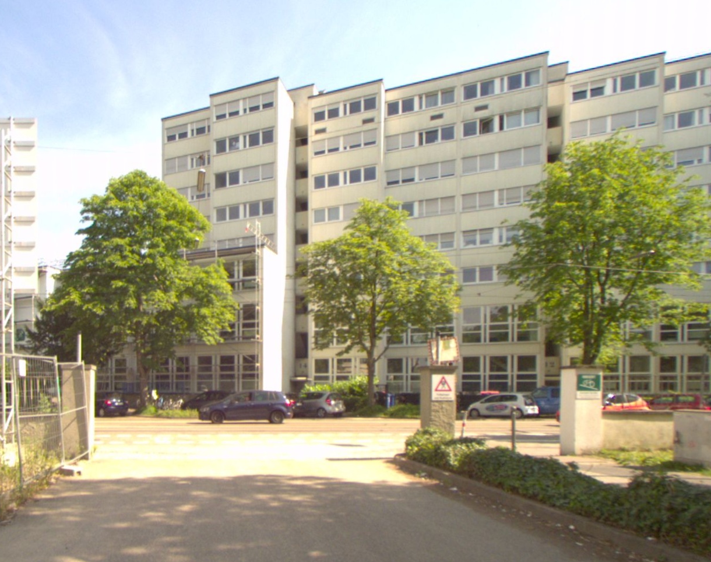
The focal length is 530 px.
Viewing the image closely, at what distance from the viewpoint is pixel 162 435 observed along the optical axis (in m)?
17.4

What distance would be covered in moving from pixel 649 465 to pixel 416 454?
14.7ft

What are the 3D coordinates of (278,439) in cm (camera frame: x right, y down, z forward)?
(-253, 521, 1737)

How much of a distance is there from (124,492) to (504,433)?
17.3 meters

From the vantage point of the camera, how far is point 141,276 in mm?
26806

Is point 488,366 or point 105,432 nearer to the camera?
point 105,432

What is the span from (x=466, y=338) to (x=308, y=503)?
38361 millimetres

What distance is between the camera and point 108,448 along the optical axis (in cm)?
1421

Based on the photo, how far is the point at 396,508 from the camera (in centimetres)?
710

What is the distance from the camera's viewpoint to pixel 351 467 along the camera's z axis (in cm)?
1109

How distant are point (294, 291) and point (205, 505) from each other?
39239 mm

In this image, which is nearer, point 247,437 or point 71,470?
point 71,470

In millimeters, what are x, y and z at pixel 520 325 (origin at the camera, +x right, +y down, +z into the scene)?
(12319, 3881, 48123)

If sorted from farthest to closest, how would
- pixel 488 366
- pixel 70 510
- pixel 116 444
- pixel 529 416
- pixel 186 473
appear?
pixel 488 366 → pixel 529 416 → pixel 116 444 → pixel 186 473 → pixel 70 510

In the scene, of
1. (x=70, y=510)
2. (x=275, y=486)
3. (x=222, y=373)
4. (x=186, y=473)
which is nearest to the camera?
(x=70, y=510)

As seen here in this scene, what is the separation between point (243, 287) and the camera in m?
40.0

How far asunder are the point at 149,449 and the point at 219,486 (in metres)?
7.17

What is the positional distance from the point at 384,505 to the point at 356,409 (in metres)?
29.7

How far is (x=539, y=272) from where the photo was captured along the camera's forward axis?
40699 mm

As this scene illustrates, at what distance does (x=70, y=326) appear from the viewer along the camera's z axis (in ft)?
99.4

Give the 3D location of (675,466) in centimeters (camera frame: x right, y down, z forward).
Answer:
(539, 336, 1082)

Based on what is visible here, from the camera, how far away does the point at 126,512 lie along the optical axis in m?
6.03

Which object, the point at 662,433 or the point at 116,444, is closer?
the point at 662,433
